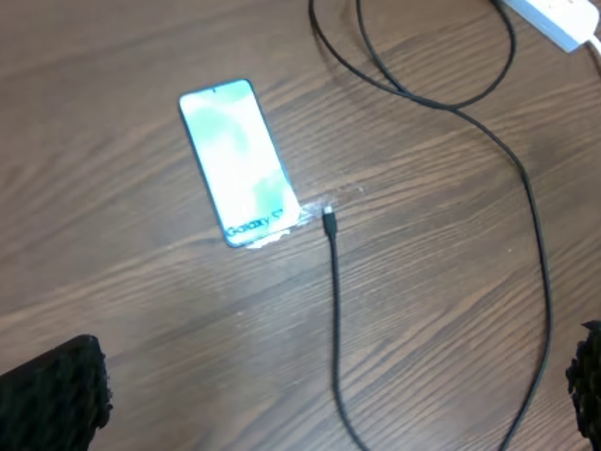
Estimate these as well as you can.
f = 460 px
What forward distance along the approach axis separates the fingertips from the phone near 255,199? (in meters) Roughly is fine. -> 0.32 m
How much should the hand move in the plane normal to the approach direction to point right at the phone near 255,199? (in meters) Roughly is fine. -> 0.07 m left; 0.12 m down
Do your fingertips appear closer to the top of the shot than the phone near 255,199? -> no
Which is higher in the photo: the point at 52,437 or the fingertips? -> the fingertips
